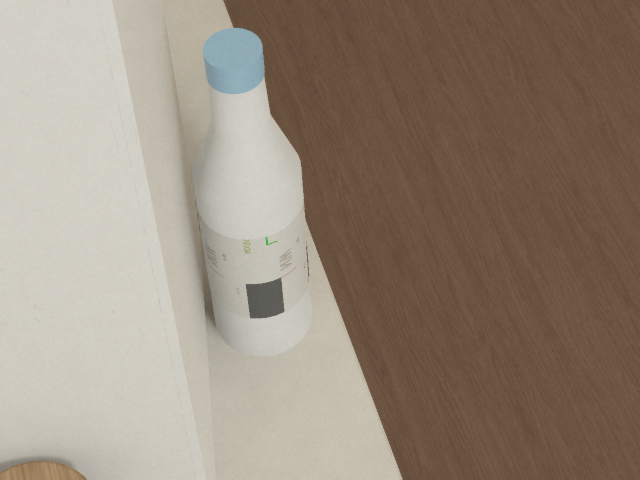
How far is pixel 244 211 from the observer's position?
81.2 cm

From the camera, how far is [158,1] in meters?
0.79

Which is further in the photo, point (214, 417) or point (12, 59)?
point (214, 417)

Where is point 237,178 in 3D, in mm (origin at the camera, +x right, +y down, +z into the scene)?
(-44, -33, 801)

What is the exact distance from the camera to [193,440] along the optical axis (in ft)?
2.44

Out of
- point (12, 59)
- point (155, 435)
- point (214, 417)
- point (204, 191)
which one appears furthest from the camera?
point (214, 417)

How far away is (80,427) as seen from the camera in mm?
718

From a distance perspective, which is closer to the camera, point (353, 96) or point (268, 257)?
point (268, 257)

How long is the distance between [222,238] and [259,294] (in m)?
0.05

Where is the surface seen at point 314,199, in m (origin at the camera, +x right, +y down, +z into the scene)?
(-0.007, -0.052, 1.964)

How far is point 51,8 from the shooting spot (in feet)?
1.68

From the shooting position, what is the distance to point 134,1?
2.029 ft

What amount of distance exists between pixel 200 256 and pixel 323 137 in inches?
42.71

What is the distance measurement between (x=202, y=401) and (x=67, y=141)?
0.923 feet

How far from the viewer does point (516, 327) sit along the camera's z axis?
182.8 centimetres

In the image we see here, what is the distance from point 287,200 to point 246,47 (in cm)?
9.9

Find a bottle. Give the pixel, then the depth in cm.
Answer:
(250, 205), 81.0 cm

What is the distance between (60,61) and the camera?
0.53 meters
